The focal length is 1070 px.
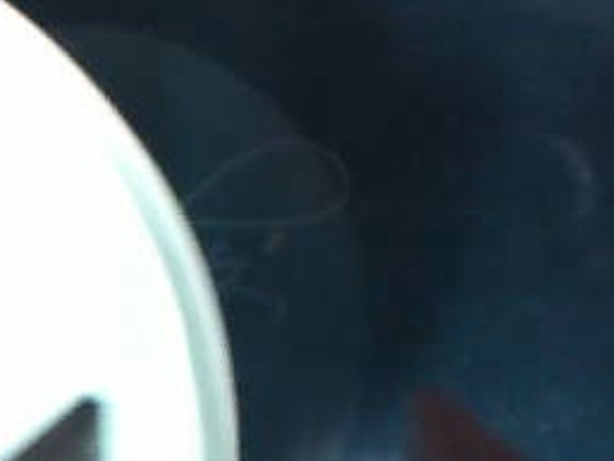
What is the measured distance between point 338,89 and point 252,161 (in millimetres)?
16

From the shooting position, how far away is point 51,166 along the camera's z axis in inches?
5.16

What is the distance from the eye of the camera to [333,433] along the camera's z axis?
15.6 centimetres

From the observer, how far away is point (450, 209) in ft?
0.50

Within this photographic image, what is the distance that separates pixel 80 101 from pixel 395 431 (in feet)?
0.25

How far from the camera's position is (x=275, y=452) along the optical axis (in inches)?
6.19

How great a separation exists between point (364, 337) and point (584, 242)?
3.3 cm

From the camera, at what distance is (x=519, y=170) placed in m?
0.15

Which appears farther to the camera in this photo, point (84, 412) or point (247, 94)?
point (247, 94)

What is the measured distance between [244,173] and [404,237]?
0.03 meters

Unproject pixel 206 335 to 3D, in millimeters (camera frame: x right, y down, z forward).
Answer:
(-9, 10, 100)

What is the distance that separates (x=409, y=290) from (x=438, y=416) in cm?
4.1

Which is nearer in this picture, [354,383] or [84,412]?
[84,412]

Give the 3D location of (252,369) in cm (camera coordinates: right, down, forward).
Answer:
(-0.8, 2.0, 15.8)

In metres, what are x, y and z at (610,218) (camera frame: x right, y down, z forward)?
(0.041, -0.002, 0.150)

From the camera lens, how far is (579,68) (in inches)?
5.88

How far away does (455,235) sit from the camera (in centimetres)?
15.3

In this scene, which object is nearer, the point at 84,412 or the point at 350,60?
the point at 84,412

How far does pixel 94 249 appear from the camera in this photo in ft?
0.43

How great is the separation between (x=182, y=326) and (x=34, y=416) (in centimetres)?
6.1

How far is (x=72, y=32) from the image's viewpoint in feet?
0.52
